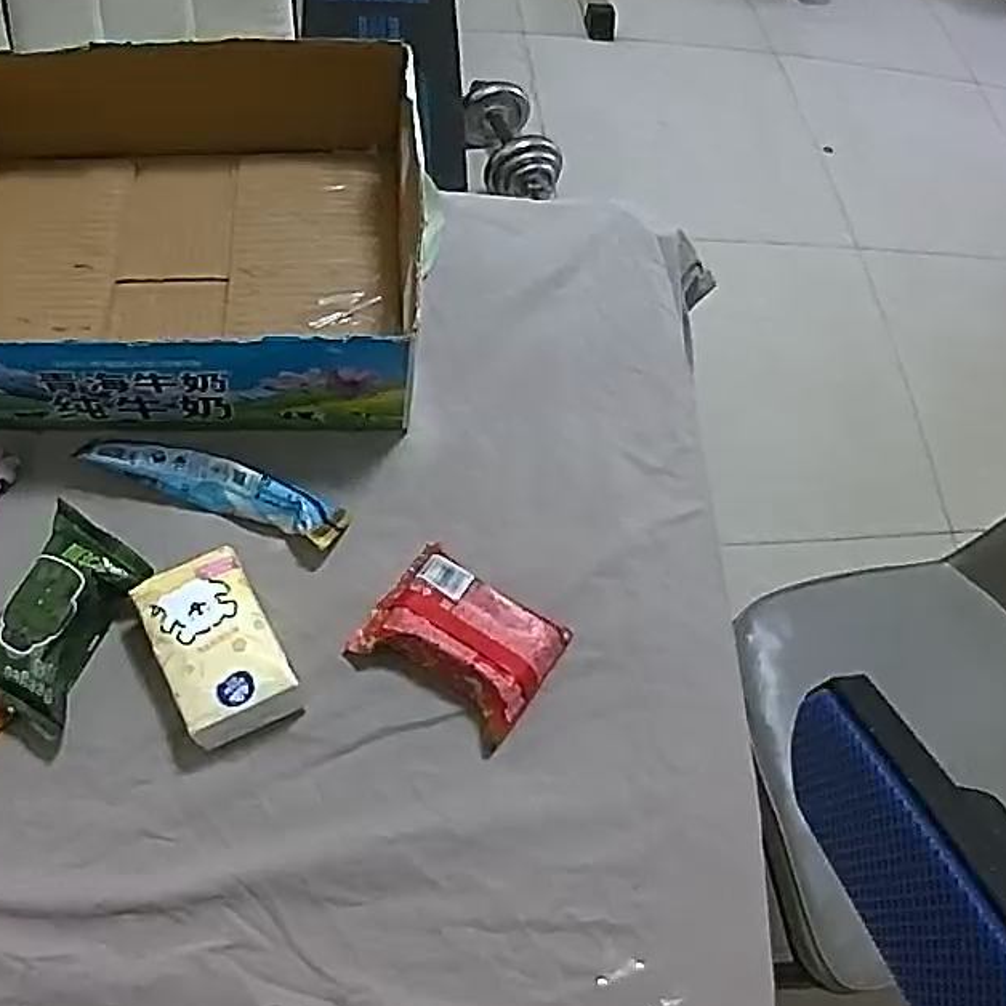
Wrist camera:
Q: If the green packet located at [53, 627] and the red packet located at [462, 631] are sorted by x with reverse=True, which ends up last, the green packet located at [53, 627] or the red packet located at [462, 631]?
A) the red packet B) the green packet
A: B)
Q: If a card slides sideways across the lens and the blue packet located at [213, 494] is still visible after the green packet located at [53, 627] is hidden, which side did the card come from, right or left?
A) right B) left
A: B)
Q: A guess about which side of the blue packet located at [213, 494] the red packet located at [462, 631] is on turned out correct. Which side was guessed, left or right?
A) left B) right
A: B)
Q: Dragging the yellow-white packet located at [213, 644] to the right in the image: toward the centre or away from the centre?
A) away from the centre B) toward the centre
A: B)
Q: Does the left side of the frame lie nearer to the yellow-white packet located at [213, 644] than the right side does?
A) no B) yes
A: B)
